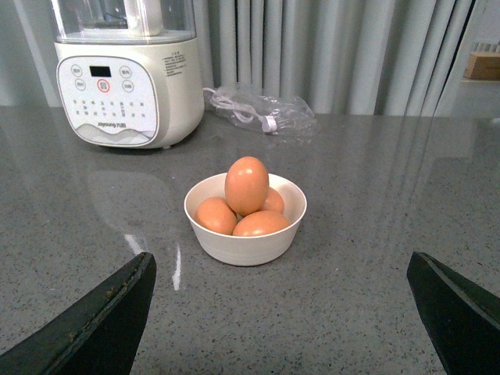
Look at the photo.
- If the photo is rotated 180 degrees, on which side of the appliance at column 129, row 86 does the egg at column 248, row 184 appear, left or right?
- Left.
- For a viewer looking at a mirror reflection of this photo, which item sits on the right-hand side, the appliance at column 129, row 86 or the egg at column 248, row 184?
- The appliance.
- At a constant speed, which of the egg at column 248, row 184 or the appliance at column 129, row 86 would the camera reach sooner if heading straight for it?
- The egg.
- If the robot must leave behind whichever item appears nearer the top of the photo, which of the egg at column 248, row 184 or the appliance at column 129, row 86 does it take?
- The egg.
